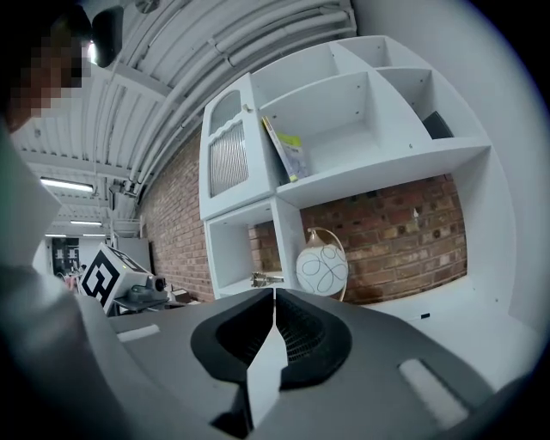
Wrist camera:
**Estimate how far the book at pixel (290, 147) lies from the surface at (392, 241) in the physical scene. (Unit: cm) Roughly is fine. If something is missing from the image, reply N/A.**
Around 55 centimeters.

**Quick one: the surface at (171, 179) or the surface at (304, 106), which is farther out from the camera?**
That would be the surface at (171, 179).

**Report the depth value at the white shelf at pixel (378, 171). (Unit: cm) Roughly is fine. If something is missing from the image, reply N/A.**
26 centimeters.

